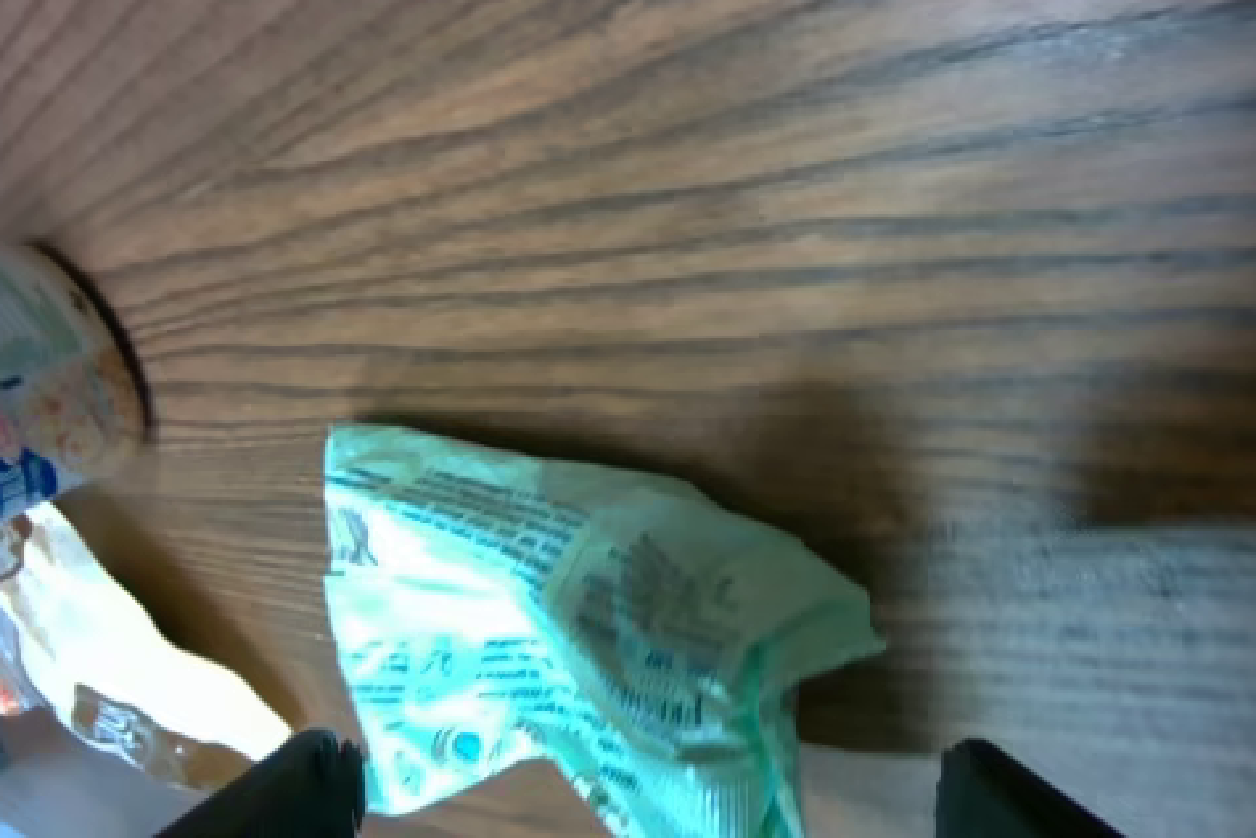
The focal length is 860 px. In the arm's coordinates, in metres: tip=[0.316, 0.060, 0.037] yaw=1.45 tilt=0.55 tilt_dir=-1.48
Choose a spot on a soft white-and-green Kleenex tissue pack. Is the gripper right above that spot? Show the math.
Soft white-and-green Kleenex tissue pack: pixel (588, 625)
Going straight down, the gripper lands at: (722, 702)
Offset right in the image ≈ -0.021 m
Offset up in the image ≈ 0.000 m
Image right, in the arm's axes = (cos(yaw), sin(yaw)) = (cos(1.45), sin(1.45)) = (0.121, 0.993)
Image up, in the arm's axes = (-sin(yaw), cos(yaw)) = (-0.993, 0.121)
Move = offset right × image right + offset up × image up = -0.021 × (0.121, 0.993) + 0.000 × (-0.993, 0.121) = (-0.003, -0.021) m
Goal = tip + move = (0.316, 0.060) + (-0.003, -0.021) = (0.313, 0.039) m
Length of the move = √((-0.003)² + (-0.021)²) = 0.021 m
Lined up (within 0.02 m)? 0.021 ≥ 0.02, so no
